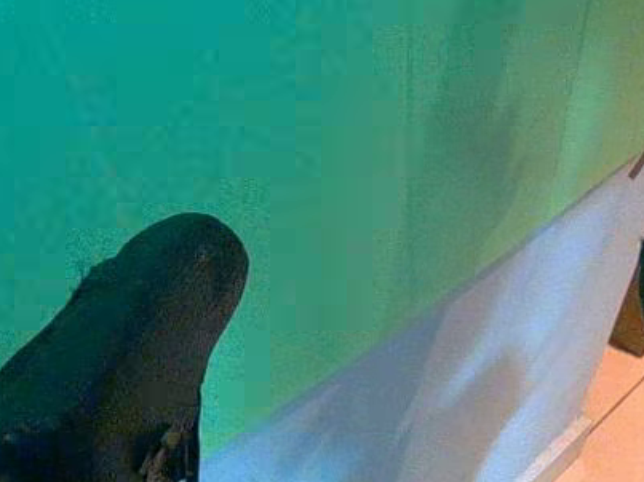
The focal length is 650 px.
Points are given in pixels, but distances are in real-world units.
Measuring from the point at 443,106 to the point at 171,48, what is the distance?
13.0 cm

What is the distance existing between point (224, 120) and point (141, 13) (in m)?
0.044

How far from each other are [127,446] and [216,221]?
38mm

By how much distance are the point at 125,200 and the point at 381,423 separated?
28.7 centimetres

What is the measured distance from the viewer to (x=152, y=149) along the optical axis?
191 mm

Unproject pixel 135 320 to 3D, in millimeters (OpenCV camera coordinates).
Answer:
(-20, 8, 71)

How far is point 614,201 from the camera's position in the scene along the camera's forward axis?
1.593 ft

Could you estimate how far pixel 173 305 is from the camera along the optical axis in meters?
0.078

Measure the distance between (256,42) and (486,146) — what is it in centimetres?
15.5

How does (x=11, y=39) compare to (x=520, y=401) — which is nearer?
(x=11, y=39)

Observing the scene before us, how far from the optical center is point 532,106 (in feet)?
1.043

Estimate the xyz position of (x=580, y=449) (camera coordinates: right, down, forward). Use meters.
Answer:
(0.334, 0.269, 0.829)

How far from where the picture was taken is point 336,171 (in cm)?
24.8

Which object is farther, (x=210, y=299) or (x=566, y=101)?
(x=566, y=101)

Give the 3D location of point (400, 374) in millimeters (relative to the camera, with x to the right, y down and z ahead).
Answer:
(49, 82, 404)

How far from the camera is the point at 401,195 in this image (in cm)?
28.6

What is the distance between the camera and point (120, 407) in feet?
0.219

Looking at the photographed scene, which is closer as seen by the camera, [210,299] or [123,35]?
[210,299]

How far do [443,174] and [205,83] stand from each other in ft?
0.470

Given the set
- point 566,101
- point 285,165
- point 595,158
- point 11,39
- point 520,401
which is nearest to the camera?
point 11,39

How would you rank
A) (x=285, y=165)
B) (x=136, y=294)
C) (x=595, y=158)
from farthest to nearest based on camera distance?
1. (x=595, y=158)
2. (x=285, y=165)
3. (x=136, y=294)

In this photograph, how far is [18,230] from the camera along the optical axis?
180mm

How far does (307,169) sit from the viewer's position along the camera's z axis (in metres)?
0.238
